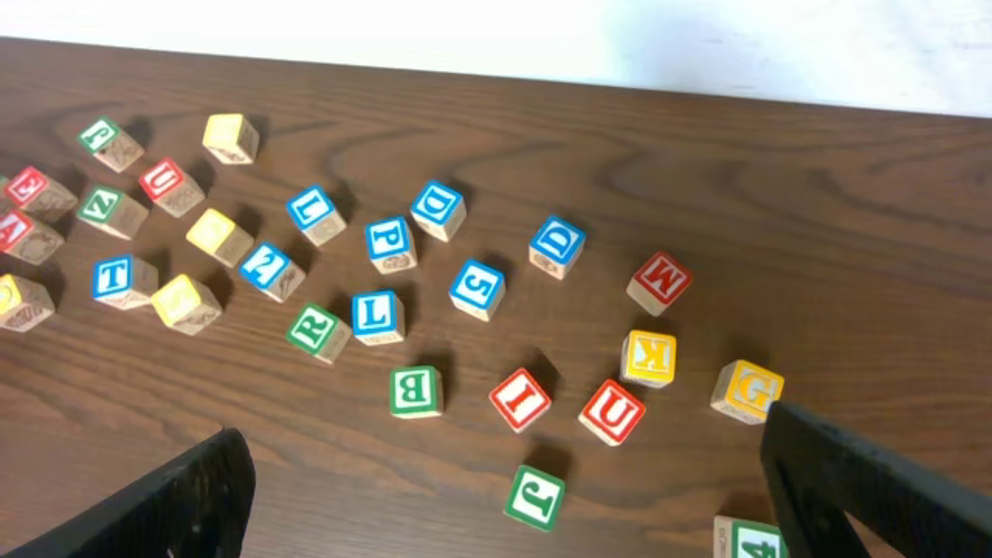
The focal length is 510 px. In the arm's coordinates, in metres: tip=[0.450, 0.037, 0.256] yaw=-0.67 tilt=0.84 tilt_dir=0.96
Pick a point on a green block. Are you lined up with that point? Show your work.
Green block: at (538, 489)
Spot straight below the gripper: (517, 484)
Offset right in the picture ≈ 0.013 m
Offset up in the picture ≈ -0.002 m
Picture right, in the arm's axes = (cos(yaw), sin(yaw)) = (cos(-0.67), sin(-0.67)) = (0.784, -0.621)
Picture up, in the arm's axes = (-sin(yaw), cos(yaw)) = (0.621, 0.784)
Move = offset right × picture right + offset up × picture up = 0.013 × (0.784, -0.621) + (-0.002) × (0.621, 0.784) = (0.009, -0.010) m
New position = tip + move = (0.450, 0.037) + (0.009, -0.010) = (0.459, 0.027) m
Length of the move = √(0.009² + (-0.010)²) = 0.013 m
Lined up (within 0.02 m)? 0.013 < 0.02, so yes
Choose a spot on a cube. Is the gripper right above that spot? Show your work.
Cube: at (555, 242)
Spot straight below the gripper: (517, 484)
Offset right in the picture ≈ 0.029 m
Offset up in the picture ≈ 0.160 m
Picture right, in the arm's axes = (cos(yaw), sin(yaw)) = (cos(-0.67), sin(-0.67)) = (0.784, -0.621)
Picture up, in the arm's axes = (-sin(yaw), cos(yaw)) = (0.621, 0.784)
Move = offset right × picture right + offset up × picture up = 0.029 × (0.784, -0.621) + 0.160 × (0.621, 0.784) = (0.122, 0.107) m
New position = tip + move = (0.450, 0.037) + (0.122, 0.107) = (0.572, 0.144) m
Length of the move = √(0.122² + 0.107²) = 0.162 m
Lined up (within 0.02 m)? 0.162 ≥ 0.02, so no
